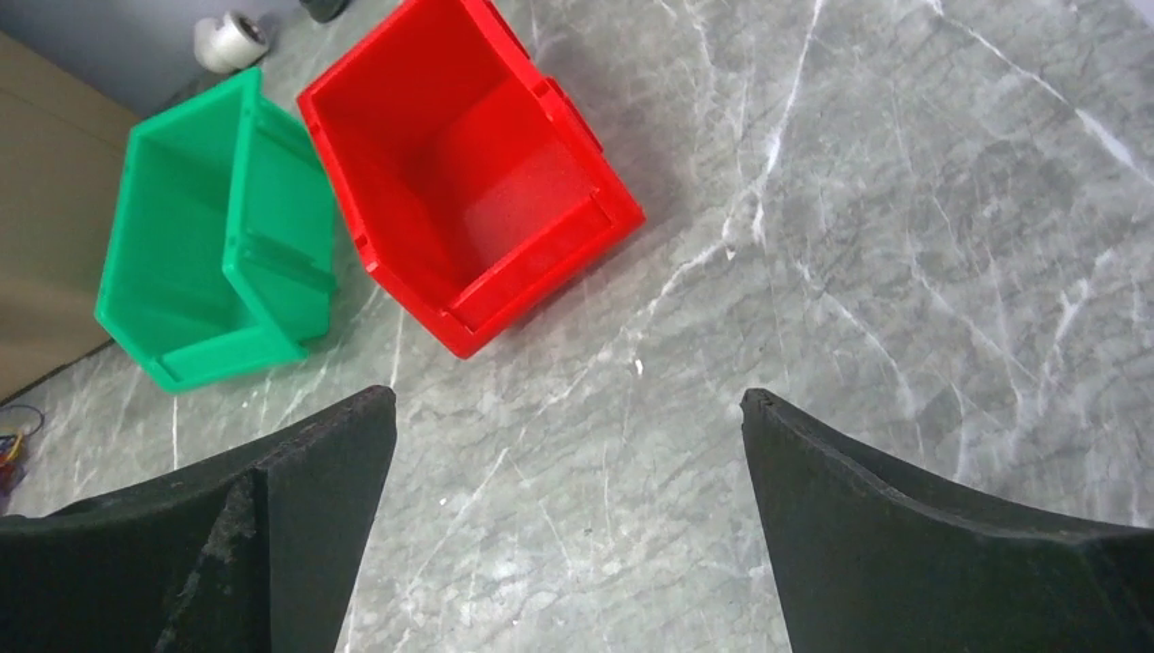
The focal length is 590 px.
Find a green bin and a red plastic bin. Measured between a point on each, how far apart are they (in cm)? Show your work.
Green bin: at (193, 223), depth: about 42.0 cm
Red plastic bin: at (486, 203), depth: about 36.3 cm
Offset in the image plane: about 22.1 cm
Depth offset = 42.0 - 36.3 = 5.7 cm
Straight-line distance = sqrt(offset in the image plane^2 + depth offset^2) = sqrt(22.1^2 + 5.7^2) = 22.8 cm
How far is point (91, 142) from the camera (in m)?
0.46
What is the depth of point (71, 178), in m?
0.43
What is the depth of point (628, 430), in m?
0.29
